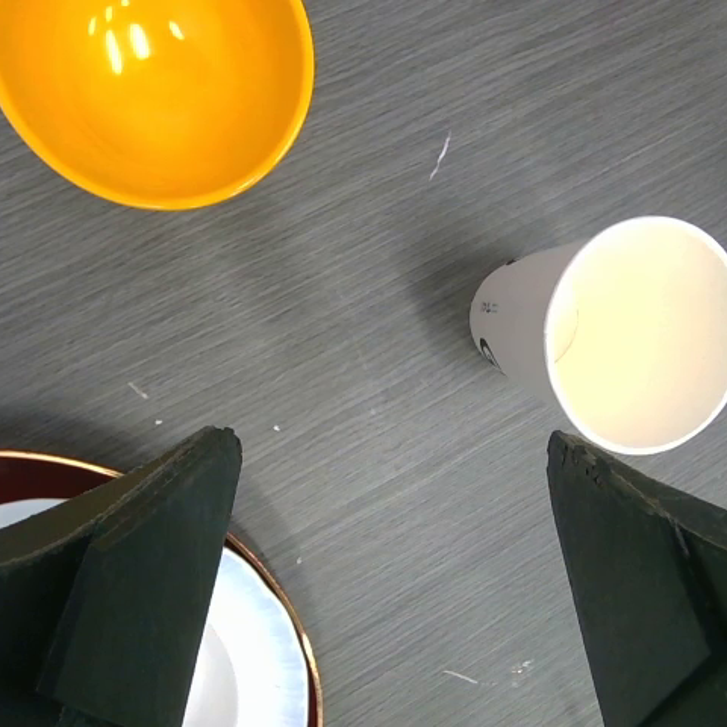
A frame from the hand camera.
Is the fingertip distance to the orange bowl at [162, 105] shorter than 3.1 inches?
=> no
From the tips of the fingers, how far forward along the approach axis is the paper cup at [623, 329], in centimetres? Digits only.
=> 11.0
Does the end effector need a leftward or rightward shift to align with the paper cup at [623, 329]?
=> right
